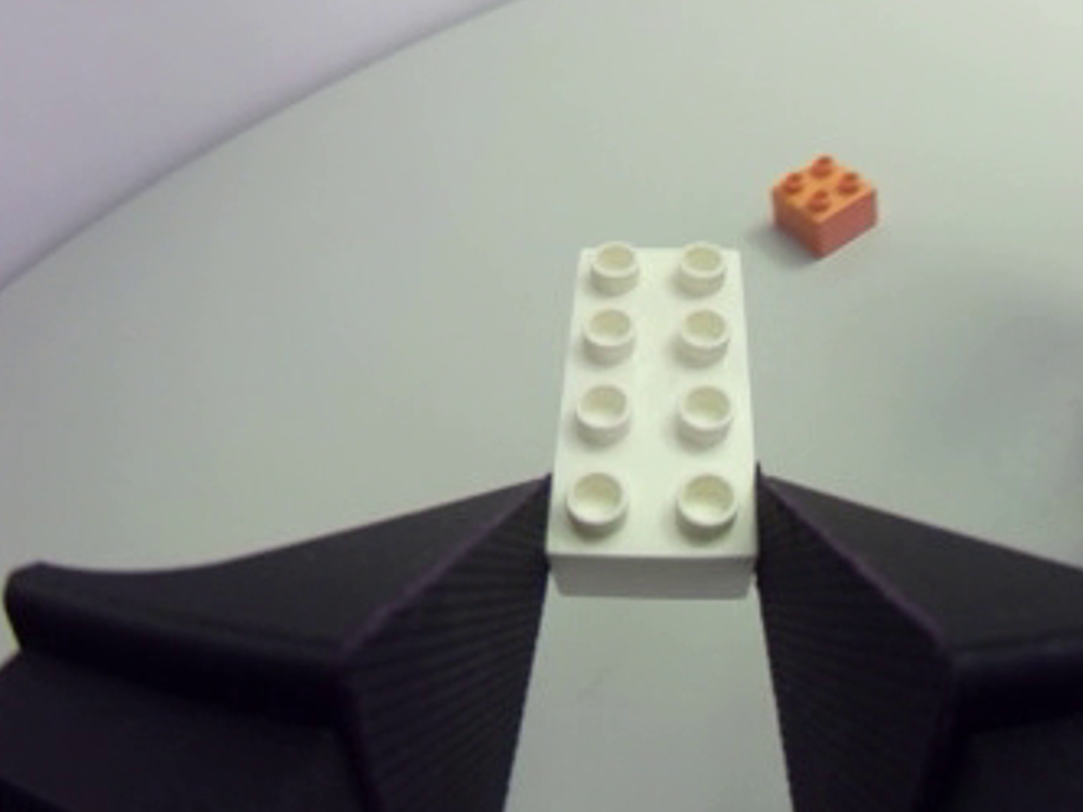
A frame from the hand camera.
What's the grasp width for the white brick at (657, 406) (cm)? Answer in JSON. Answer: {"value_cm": 3.1}
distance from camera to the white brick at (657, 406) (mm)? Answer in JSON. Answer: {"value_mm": 119}
